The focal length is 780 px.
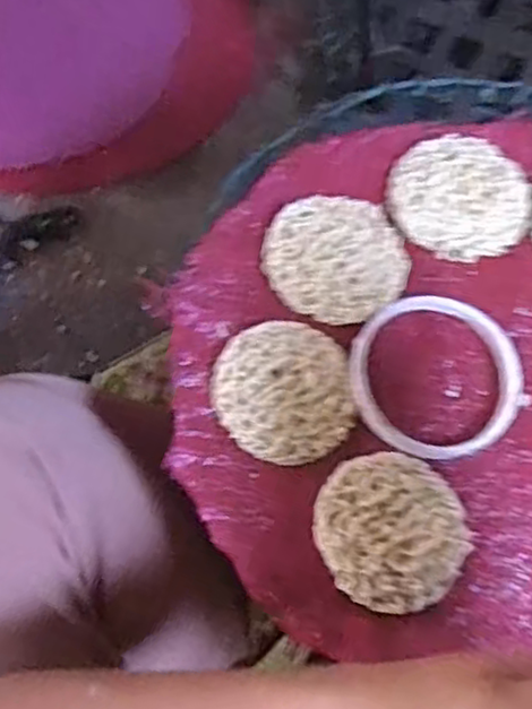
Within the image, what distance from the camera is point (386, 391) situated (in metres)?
0.42

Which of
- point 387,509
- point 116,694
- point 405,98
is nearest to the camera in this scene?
point 116,694

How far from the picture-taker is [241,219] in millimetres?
452

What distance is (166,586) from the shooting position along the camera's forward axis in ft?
1.41

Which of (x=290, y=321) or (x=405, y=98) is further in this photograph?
(x=405, y=98)

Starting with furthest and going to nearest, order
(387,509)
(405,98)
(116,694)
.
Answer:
(405,98) > (387,509) > (116,694)

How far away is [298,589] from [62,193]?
16.97 inches

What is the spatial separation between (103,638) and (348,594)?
0.433ft

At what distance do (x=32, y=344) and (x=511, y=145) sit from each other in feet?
1.28

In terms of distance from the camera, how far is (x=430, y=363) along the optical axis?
0.44 m

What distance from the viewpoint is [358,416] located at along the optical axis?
42.3 centimetres

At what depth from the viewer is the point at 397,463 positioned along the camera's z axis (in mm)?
416

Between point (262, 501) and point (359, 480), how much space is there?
0.167 feet

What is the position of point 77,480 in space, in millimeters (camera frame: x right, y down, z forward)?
(-102, 68, 413)

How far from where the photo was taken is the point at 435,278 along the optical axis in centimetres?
45.6

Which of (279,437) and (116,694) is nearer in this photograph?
(116,694)

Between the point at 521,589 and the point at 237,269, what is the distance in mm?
222

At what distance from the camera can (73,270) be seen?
664mm

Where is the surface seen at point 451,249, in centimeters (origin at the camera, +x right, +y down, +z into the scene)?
(10.3, -5.9, 46.4)

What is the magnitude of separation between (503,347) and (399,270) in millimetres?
70

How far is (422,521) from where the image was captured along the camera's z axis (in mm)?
405

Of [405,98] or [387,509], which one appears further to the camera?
[405,98]

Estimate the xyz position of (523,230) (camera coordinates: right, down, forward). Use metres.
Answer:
(0.145, -0.071, 0.474)
